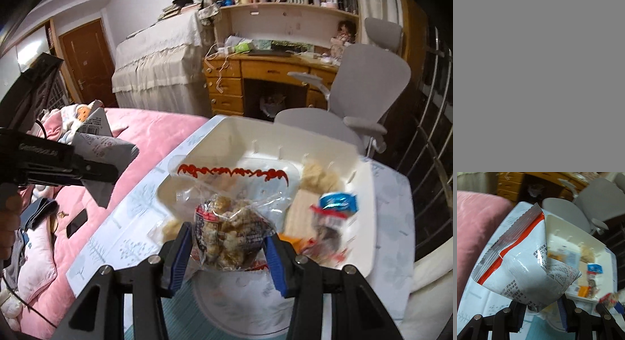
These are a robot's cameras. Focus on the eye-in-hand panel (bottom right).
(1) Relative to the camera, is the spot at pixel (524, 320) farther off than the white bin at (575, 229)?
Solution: Nope.
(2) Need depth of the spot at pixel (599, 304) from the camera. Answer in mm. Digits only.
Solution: 140
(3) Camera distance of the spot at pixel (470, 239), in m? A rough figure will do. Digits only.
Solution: 0.41
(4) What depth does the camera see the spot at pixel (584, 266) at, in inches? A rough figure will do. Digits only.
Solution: 14
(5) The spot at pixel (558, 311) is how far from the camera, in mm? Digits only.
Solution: 274
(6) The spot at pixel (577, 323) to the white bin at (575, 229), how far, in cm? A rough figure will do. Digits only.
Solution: 34
